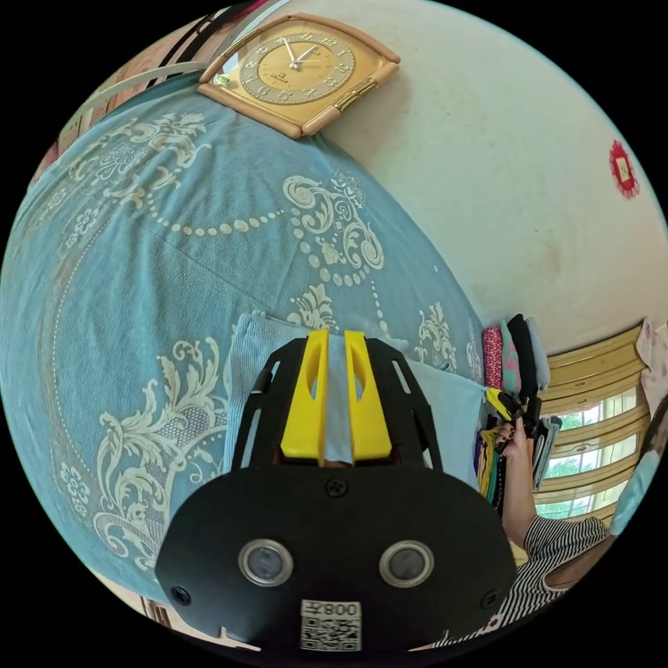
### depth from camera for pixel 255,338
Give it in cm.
Looks like 21.3 cm.

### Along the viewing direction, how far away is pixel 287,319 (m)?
0.238 m, roughly.

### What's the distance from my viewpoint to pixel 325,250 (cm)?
Approximately 30.7 cm.

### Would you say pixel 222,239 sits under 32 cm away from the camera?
yes

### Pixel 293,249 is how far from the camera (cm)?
Close to 26.5 cm.

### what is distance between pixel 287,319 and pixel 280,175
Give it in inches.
roughly 11.1 in

